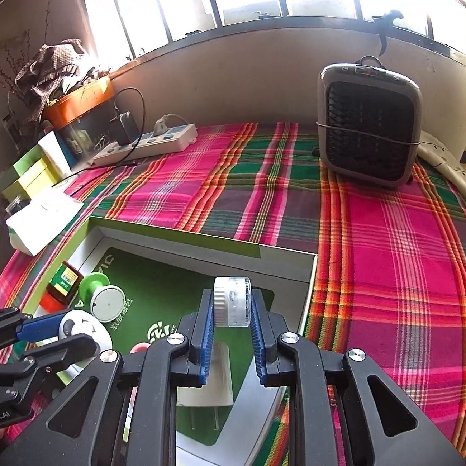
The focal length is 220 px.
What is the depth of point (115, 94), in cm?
50.1
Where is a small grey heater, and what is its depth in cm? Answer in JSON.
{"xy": [369, 122], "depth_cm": 16.2}
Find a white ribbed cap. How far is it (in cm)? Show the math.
Position in the image: (231, 291)
Edges: (213, 302), (251, 302)
Apparent span = 251 - 213 = 38 px
True span ≈ 1.9 cm
Distance from the camera = focal length · true span / apparent span = 220 · 1.9 / 38 = 11.0 cm
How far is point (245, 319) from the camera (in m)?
0.109
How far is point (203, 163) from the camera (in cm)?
31.1
